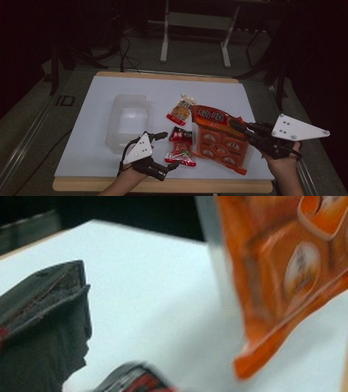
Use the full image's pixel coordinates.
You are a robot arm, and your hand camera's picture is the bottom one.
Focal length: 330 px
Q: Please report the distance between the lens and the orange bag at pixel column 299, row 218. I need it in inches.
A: 8.3 inches
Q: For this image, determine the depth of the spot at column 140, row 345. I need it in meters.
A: 0.355 meters
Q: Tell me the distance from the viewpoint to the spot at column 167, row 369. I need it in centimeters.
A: 32.3 centimeters
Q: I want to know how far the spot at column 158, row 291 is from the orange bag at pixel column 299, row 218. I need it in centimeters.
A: 25.8 centimeters
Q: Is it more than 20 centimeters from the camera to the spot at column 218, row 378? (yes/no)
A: yes
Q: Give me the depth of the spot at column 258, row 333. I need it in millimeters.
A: 223 millimeters
